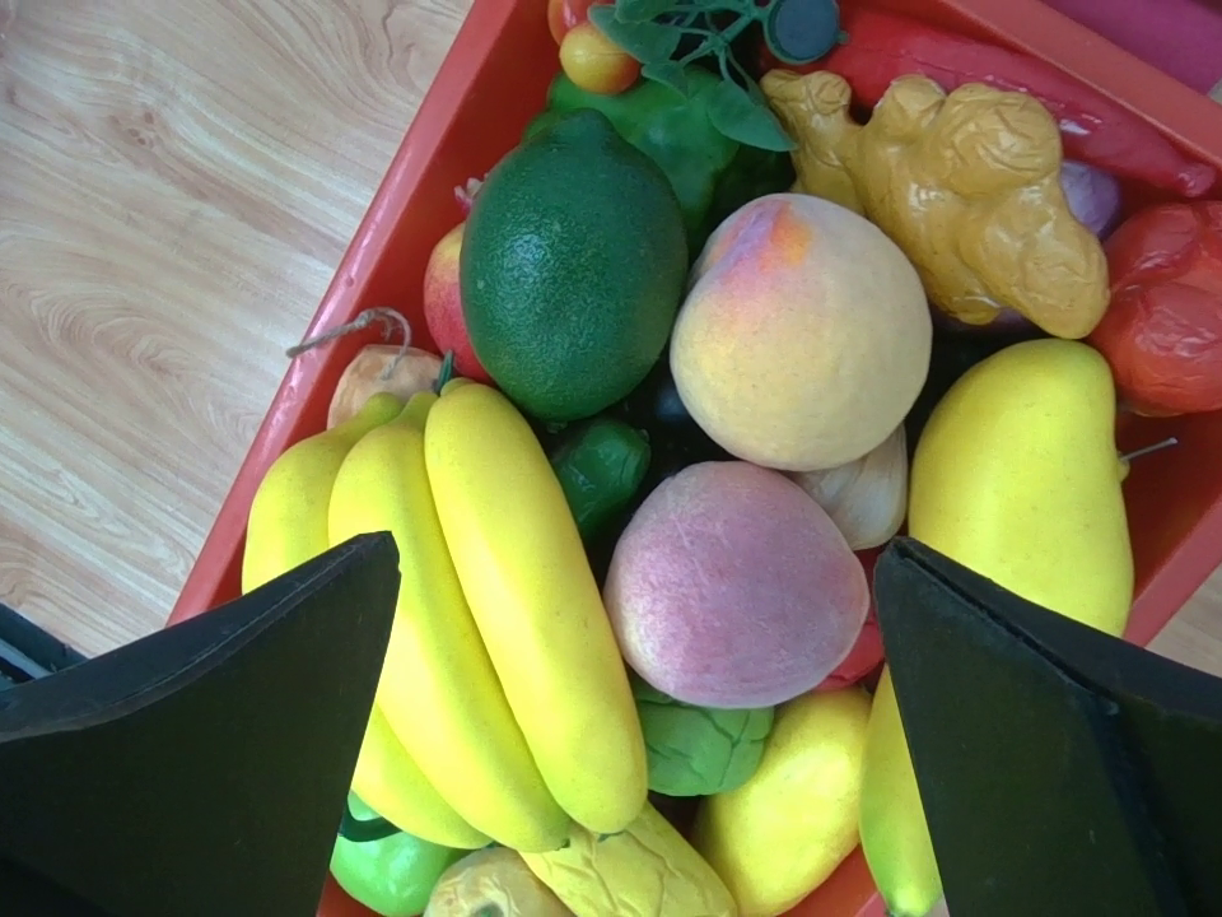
Tell me if the peach at (800, 352) would slide into a 90 mm opening without touching the sides.
Yes.
If I'm looking through this camera, how far away is the red tray (mm)? Digits only.
249
I want to know how far the peach at (800, 352) is from the red tray at (1207, 485). Measure in mm. Digits only.
141
